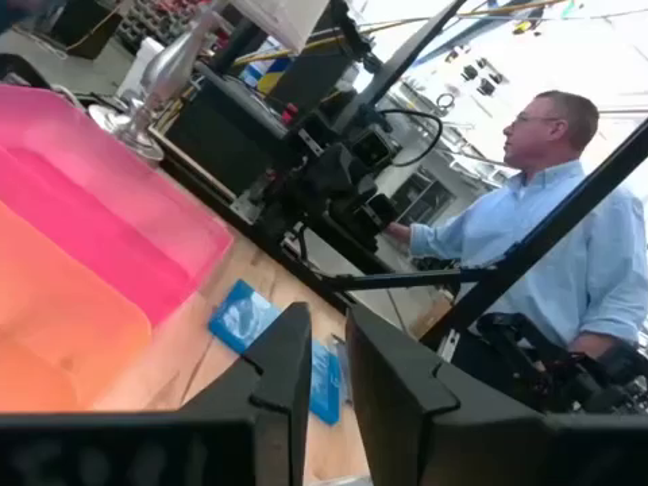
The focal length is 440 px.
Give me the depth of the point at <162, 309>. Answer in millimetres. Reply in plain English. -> The point at <162, 309> appears at a camera distance of 379 millimetres.
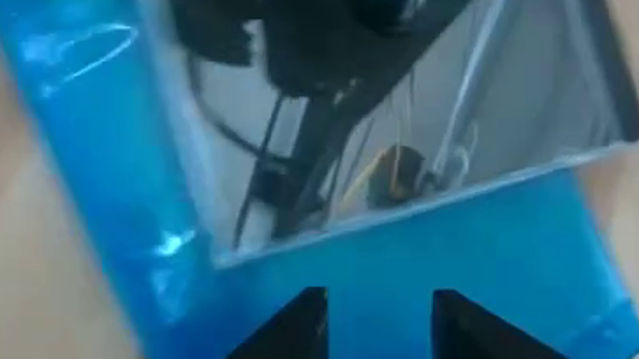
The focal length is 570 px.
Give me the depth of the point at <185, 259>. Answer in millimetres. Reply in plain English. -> The point at <185, 259> appears at a camera distance of 149 millimetres.
